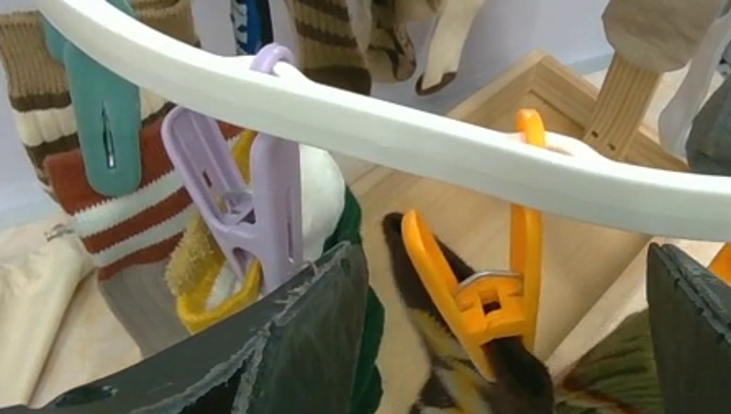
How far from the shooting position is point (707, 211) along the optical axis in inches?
4.68

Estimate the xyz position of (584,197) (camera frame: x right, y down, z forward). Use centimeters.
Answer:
(4.0, -0.2, 12.5)

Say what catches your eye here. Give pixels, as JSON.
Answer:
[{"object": "orange clip", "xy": [487, 287]}, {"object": "white oval hanger", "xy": [653, 200]}]

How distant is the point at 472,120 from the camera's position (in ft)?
2.297

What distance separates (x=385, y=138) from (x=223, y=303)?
9.4 centimetres

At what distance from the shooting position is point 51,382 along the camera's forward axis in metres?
0.581

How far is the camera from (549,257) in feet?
2.069

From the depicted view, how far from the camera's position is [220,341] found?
9.8 centimetres

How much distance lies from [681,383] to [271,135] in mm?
93

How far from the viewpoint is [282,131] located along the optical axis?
14.6 centimetres

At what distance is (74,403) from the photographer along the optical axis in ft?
0.255

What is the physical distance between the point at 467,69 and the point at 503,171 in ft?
2.060

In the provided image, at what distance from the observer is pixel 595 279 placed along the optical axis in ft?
2.028

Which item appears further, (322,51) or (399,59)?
(399,59)

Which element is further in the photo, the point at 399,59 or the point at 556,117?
the point at 556,117

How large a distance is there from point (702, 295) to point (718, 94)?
1.208 ft

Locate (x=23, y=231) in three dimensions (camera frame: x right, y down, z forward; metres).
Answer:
(-0.277, 0.019, 0.652)
